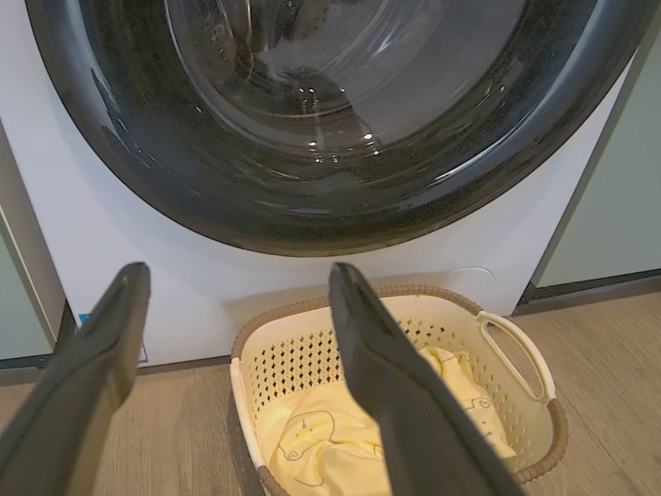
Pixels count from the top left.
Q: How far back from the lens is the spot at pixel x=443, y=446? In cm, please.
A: approximately 6.7 centimeters
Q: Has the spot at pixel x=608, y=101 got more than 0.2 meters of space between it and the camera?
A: yes
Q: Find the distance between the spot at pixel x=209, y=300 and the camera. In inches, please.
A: approximately 21.9 inches
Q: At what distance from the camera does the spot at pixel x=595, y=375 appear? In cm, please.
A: approximately 71.8 centimeters
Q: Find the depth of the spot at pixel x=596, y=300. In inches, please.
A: approximately 32.8 inches
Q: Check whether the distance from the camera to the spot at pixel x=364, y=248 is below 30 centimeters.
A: no
